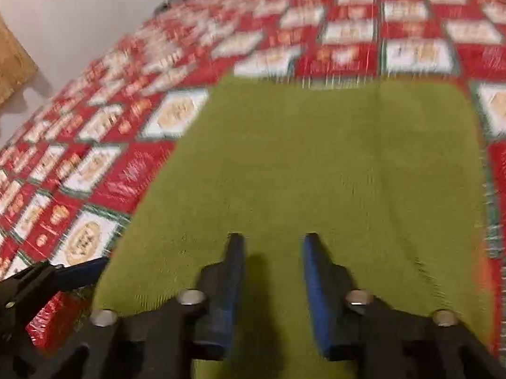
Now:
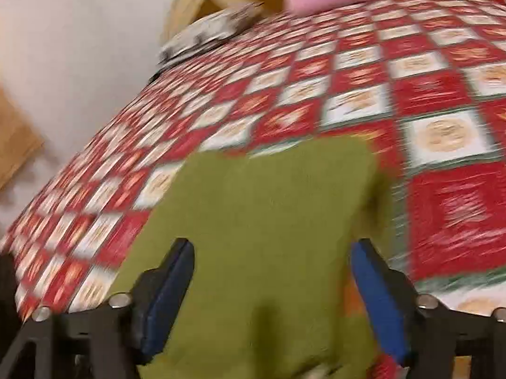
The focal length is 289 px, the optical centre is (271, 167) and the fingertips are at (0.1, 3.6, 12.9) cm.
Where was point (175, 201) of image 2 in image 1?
[206, 135]
